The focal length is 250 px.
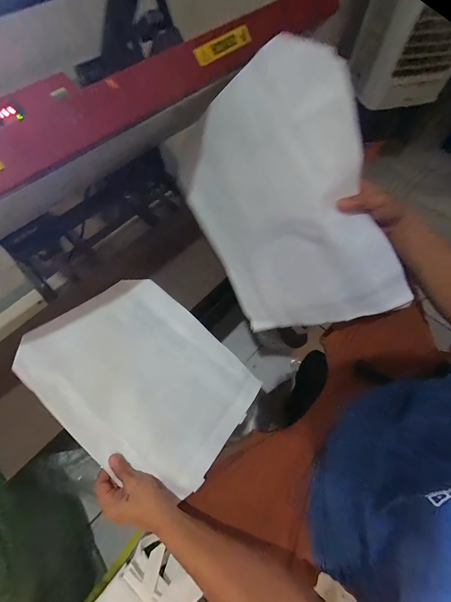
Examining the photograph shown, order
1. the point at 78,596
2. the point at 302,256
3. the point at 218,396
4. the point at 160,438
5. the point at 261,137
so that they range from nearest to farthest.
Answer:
1. the point at 261,137
2. the point at 302,256
3. the point at 160,438
4. the point at 218,396
5. the point at 78,596

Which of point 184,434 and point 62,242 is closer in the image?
point 184,434

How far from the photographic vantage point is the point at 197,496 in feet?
1.489

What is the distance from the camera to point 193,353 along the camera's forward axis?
1.864 feet

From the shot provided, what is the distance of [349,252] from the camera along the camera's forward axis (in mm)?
390

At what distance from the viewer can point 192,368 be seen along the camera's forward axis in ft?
1.833

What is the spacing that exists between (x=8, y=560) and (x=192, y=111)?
42.84 inches

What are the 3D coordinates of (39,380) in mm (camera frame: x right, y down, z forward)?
(-327, 140, 440)

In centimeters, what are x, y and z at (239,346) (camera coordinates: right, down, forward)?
(5.8, 19.6, 106.8)

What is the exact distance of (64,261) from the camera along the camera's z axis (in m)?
0.796

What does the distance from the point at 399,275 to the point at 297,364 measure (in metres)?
0.340

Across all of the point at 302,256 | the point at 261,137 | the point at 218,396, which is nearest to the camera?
the point at 261,137

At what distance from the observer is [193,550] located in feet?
1.127

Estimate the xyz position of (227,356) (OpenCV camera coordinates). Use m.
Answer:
(0.006, 0.129, 0.580)

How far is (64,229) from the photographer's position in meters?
0.792

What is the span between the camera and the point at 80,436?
0.431 meters

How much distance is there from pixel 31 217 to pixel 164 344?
67.8 centimetres

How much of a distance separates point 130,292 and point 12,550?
64.2cm

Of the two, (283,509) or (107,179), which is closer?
(283,509)

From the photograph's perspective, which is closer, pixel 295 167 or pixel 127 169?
pixel 295 167

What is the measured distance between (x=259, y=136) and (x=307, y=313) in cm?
31.2

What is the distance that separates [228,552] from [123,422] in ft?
0.865

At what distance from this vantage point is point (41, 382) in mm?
440
